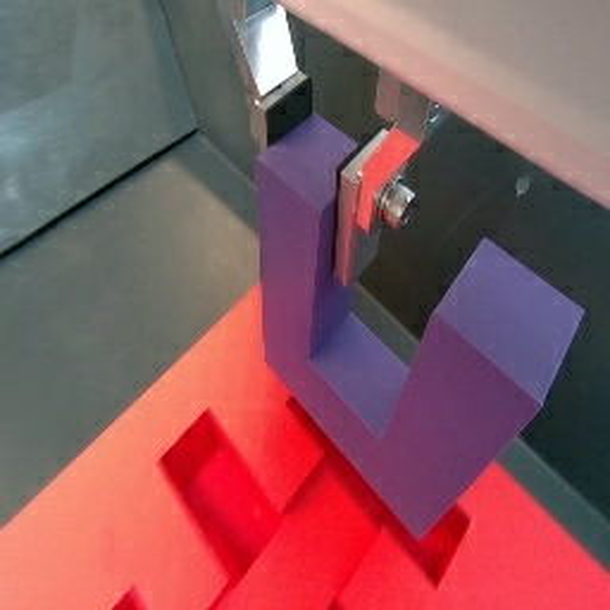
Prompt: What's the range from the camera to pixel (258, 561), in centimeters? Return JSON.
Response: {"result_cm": 18.8}

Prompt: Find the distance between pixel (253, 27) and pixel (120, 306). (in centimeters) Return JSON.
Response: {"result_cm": 24.7}

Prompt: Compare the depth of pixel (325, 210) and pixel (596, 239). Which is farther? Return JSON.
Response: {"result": "pixel (596, 239)"}

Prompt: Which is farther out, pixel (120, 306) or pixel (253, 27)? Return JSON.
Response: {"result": "pixel (120, 306)"}

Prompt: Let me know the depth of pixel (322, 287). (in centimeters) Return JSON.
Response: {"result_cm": 14.3}

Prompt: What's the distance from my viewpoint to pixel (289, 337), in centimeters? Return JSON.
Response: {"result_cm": 16.9}

